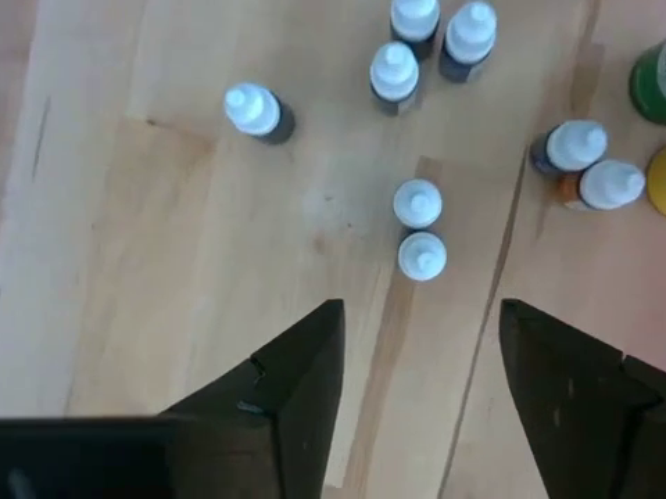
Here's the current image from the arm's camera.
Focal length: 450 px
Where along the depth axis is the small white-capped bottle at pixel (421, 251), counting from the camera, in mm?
158 mm

